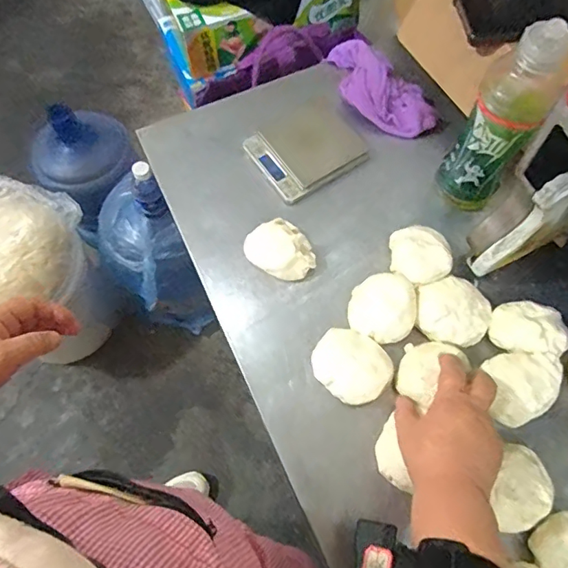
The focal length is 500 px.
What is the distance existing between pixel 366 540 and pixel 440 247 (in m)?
0.300

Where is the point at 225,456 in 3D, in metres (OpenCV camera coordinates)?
(-0.144, 0.422, 1.234)

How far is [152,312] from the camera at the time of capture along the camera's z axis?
4.251ft

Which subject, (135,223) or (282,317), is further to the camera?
(135,223)

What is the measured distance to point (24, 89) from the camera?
1.733 metres

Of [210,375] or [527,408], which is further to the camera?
[210,375]

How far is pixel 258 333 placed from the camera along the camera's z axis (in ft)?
1.793

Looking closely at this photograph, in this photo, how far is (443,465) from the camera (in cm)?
39.1

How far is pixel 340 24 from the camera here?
99.2 cm

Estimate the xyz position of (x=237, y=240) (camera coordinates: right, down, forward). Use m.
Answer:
(-0.054, -0.051, 0.590)

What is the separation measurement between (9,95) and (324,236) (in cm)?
163.7

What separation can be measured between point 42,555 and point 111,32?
74.81 inches

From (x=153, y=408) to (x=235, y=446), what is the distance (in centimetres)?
23.6

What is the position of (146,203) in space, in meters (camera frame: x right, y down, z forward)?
(-0.277, -0.161, 1.014)

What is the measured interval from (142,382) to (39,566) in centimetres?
113.9

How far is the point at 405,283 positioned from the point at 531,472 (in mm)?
213

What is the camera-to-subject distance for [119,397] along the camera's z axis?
51.08 inches

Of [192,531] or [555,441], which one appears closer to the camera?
[192,531]

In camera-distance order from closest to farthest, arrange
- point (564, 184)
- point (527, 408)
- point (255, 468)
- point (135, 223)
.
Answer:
point (564, 184), point (527, 408), point (135, 223), point (255, 468)

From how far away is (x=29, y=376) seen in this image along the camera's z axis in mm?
1305

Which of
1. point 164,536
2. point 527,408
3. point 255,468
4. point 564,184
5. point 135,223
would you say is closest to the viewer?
point 164,536

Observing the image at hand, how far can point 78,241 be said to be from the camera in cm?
104.0

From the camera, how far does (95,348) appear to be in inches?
53.00
